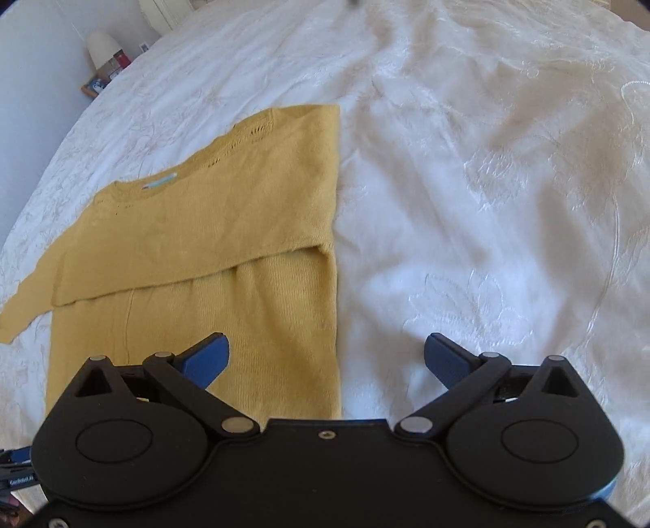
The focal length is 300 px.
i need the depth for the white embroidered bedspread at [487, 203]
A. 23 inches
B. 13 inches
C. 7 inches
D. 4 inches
C
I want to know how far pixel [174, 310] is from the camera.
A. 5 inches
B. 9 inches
B
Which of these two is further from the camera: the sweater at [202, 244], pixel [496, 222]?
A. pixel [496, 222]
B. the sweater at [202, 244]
B
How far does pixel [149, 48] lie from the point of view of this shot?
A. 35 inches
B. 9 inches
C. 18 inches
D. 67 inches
A
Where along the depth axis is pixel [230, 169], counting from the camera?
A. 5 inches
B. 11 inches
B
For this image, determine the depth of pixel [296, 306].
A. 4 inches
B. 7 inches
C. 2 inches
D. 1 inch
B
